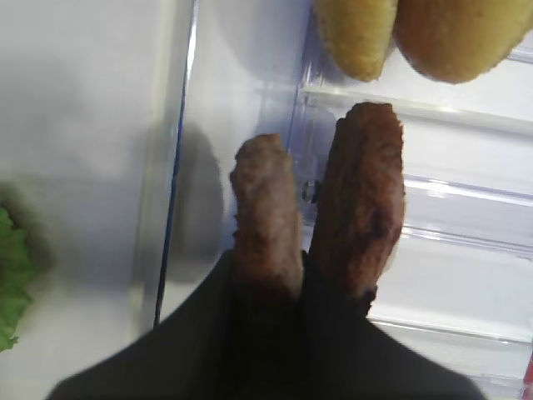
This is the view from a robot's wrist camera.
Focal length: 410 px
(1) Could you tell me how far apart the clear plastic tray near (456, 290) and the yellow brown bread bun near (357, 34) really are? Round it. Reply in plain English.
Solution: Just about 7 inches.
